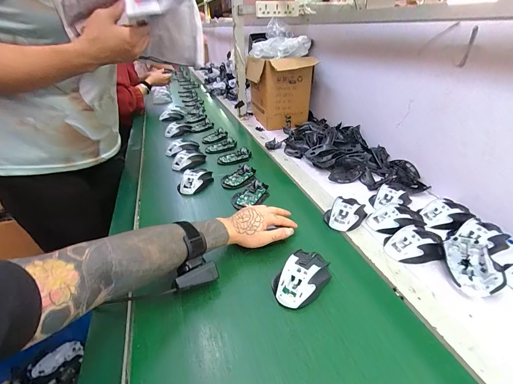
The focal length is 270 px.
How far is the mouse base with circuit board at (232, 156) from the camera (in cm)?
86.7
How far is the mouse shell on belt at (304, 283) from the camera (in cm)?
44.9
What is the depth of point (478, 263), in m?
0.440
